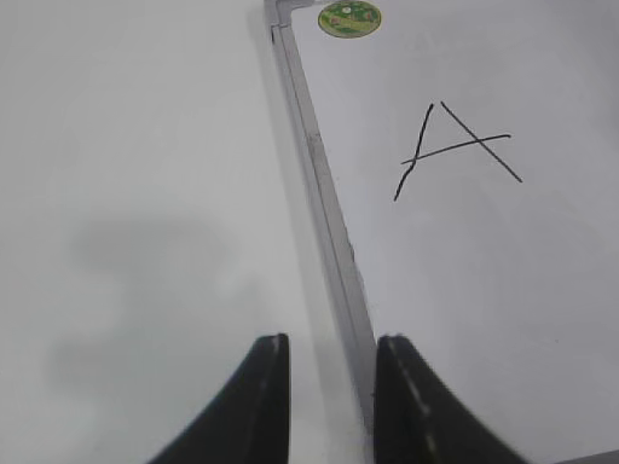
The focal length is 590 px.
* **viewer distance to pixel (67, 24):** 58.2 cm.
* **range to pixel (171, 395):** 35.1 cm.
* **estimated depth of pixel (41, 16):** 59.3 cm.
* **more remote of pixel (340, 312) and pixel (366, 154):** Pixel (366, 154).
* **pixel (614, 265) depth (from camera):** 38.4 cm.
